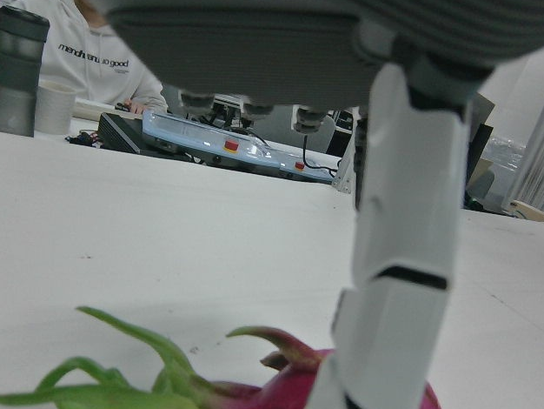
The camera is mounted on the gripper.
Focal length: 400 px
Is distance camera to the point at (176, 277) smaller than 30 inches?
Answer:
Yep
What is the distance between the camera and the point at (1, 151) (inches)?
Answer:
20.1
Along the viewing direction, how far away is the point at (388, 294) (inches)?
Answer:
2.9
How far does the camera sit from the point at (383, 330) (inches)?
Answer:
2.9
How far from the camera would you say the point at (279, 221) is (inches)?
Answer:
24.3
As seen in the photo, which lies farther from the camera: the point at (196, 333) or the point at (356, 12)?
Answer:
point at (196, 333)
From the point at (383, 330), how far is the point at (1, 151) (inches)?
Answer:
22.6
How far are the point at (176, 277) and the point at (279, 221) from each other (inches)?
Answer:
10.0
